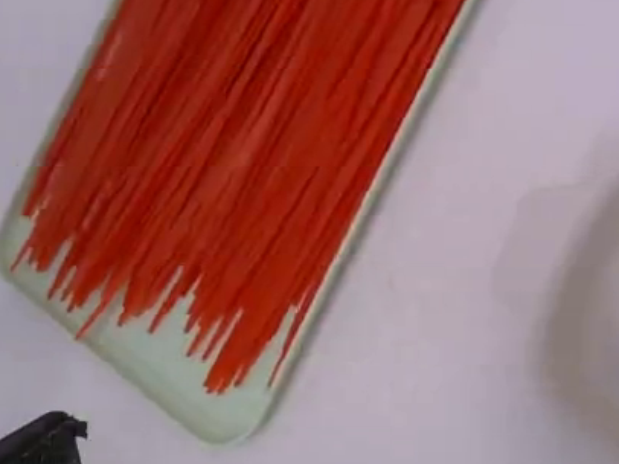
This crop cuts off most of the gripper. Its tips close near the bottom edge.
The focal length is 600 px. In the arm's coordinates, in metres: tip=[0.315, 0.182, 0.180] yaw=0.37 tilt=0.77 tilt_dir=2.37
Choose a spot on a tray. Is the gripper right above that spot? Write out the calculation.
Tray: at (151, 360)
Going straight down, the gripper lands at: (537, 388)
Error right in the image ≈ -0.235 m
Error up in the image ≈ 0.016 m
Image right, in the arm's axes = (cos(yaw), sin(yaw)) = (cos(0.37), sin(0.37)) = (0.932, 0.362)
Image up, in the arm's axes = (-sin(yaw), cos(yaw)) = (-0.362, 0.932)
Move = error right × image right + error up × image up = -0.235 × (0.932, 0.362) + 0.016 × (-0.362, 0.932) = (-0.225, -0.070) m
New position = tip + move = (0.315, 0.182) + (-0.225, -0.070) = (0.090, 0.112) m
Distance to move = √((-0.225)² + (-0.070)²) = 0.236 m
Lined up (within 0.02 m)? 0.236 ≥ 0.02, so no
